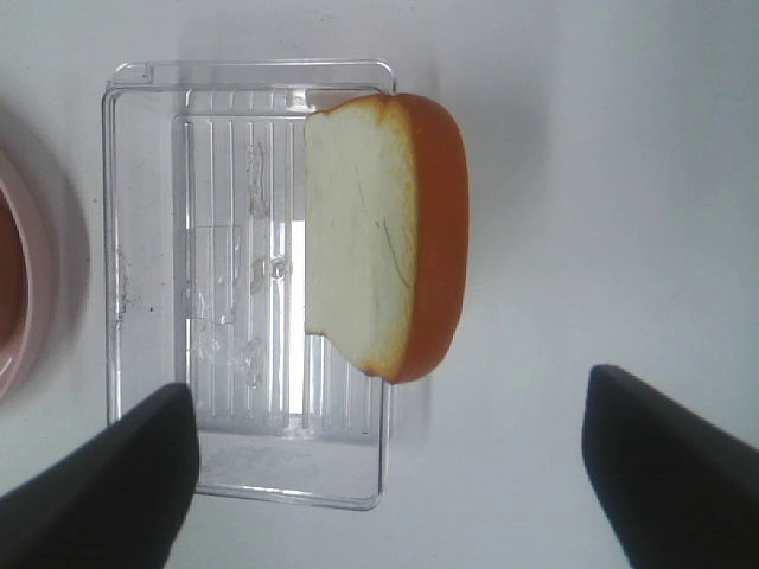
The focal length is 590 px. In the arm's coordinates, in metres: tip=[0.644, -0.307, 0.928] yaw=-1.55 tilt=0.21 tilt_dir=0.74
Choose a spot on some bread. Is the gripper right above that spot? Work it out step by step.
Bread: at (386, 160)
Spot straight below the gripper: (405, 318)
Gap right in the picture ≈ -0.010 m
Gap up in the picture ≈ 0.048 m
Picture right, in the arm's axes = (cos(yaw), sin(yaw)) = (cos(-1.55), sin(-1.55)) = (0.021, -1.000)
Picture up, in the arm's axes = (-sin(yaw), cos(yaw)) = (1.000, 0.021)
Move = gap right · picture right + gap up · picture up = -0.010 · (0.021, -1.000) + 0.048 · (1.000, 0.021) = (0.048, 0.011) m
Target = tip + move = (0.644, -0.307) + (0.048, 0.011) = (0.692, -0.296) m
Distance to move = √(0.048² + 0.011²) = 0.049 m
Lined up (within 0.02 m)? 0.049 ≥ 0.02, so no
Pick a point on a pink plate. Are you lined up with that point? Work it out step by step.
Pink plate: at (19, 350)
Spot straight below the gripper: (405, 318)
Gap right in the picture ≈ -0.211 m
Gap up in the picture ≈ -0.057 m
Picture right, in the arm's axes = (cos(yaw), sin(yaw)) = (cos(-1.55), sin(-1.55)) = (0.021, -1.000)
Picture up, in the arm's axes = (-sin(yaw), cos(yaw)) = (1.000, 0.021)
Move = gap right · picture right + gap up · picture up = -0.211 · (0.021, -1.000) + (-0.057) · (1.000, 0.021) = (-0.061, 0.210) m
Target = tip + move = (0.644, -0.307) + (-0.061, 0.210) = (0.583, -0.097) m
Distance to move = √((-0.061)² + 0.210²) = 0.219 m
Lined up (within 0.02 m)? 0.219 ≥ 0.02, so no
